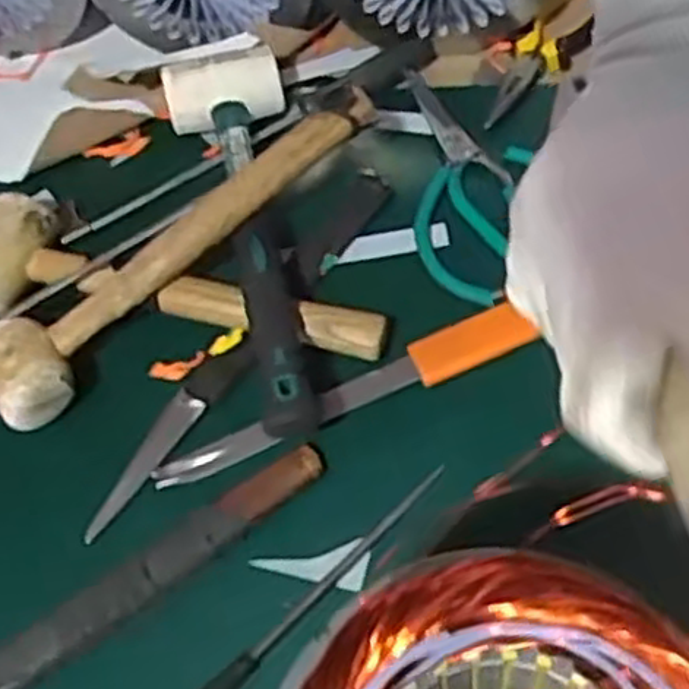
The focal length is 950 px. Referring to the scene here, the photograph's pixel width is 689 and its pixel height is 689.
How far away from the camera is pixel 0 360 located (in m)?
0.521

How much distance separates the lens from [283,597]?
49.0cm

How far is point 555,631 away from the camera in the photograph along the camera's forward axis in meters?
0.284

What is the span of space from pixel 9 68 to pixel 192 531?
425 millimetres

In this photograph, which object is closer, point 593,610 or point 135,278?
point 593,610

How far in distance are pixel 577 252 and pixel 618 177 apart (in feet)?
0.070

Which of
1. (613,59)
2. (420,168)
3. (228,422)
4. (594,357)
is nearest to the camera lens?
(594,357)

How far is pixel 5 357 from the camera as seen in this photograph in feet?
1.708

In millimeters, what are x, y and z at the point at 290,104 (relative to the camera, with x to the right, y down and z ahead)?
(-38, -168, 658)

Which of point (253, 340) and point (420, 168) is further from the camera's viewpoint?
point (420, 168)

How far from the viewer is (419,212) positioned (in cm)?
58.8

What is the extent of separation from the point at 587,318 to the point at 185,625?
333mm

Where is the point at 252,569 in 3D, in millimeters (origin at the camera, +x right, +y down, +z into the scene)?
(-47, 114, 494)

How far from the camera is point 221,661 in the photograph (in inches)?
18.80

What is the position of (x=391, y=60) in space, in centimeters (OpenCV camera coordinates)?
(3.3, -20.1, 66.1)

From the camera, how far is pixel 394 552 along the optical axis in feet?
1.612

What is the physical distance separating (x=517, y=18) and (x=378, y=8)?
0.319ft

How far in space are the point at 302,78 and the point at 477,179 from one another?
0.174 meters

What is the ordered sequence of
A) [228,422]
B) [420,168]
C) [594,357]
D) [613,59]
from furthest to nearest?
[420,168] > [228,422] > [613,59] > [594,357]

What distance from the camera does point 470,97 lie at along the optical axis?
643 mm

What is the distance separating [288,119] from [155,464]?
10.21 inches

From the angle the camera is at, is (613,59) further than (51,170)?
No

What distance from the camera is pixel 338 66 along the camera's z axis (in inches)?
27.11
